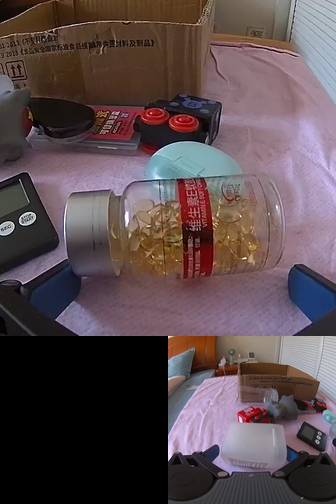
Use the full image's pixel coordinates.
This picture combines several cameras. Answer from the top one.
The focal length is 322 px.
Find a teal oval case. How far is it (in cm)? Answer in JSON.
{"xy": [192, 164], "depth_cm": 18.4}
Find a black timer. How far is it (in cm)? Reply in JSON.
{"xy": [9, 225], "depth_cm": 16.3}
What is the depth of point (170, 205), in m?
0.128
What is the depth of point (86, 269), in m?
0.127
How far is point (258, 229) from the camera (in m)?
0.130
